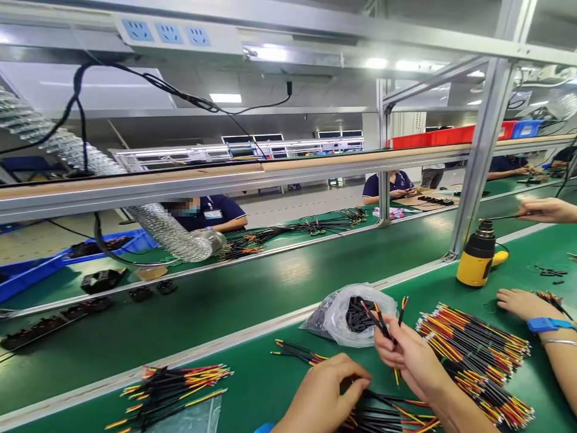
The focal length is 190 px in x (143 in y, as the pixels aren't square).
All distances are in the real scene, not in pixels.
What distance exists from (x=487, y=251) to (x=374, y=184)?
1064 mm

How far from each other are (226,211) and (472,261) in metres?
1.321

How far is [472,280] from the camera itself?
0.427 m

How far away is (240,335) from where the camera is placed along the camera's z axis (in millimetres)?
516

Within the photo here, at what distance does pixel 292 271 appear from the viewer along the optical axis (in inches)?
33.21

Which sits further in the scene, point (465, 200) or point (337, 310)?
point (465, 200)

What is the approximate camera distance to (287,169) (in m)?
0.380

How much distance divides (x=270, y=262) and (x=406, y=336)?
0.722 m

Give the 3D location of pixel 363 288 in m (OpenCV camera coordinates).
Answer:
(0.176, 0.228, 0.423)

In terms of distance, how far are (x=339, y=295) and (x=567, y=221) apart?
1.836ft

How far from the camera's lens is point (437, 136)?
535mm

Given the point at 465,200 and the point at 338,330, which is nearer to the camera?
the point at 338,330

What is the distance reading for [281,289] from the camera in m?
0.802

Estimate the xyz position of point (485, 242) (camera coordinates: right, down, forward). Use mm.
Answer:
(496, 89, 375)

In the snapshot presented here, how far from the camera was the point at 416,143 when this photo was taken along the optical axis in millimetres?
627

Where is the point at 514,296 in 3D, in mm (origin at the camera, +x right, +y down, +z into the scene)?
(535, 257, 333)

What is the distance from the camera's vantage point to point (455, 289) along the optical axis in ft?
1.548

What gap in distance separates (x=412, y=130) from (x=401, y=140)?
4.622 m

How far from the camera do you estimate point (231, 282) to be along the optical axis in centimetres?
86.3

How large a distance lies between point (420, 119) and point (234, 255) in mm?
4887
